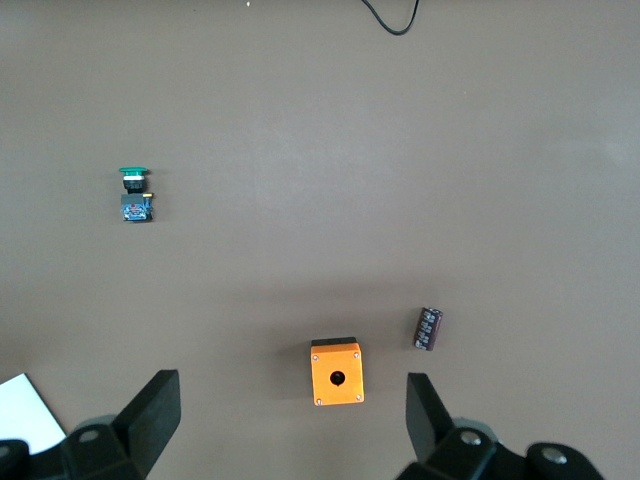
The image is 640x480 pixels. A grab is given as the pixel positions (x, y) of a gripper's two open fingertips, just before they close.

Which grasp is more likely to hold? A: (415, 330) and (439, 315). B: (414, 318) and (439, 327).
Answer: B

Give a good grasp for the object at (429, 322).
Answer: [[410, 317], [441, 334]]

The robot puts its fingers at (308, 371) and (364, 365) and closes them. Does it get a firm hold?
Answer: Yes

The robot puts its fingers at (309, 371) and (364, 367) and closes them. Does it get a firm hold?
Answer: Yes

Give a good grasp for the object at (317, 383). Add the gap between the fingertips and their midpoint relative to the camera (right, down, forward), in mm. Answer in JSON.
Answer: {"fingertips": [[306, 371], [366, 367]], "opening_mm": 90, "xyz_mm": [21, 194, 584]}

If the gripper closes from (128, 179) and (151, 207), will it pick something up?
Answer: No

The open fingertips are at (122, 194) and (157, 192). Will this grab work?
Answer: Yes

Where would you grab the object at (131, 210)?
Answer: [[117, 194], [163, 197]]

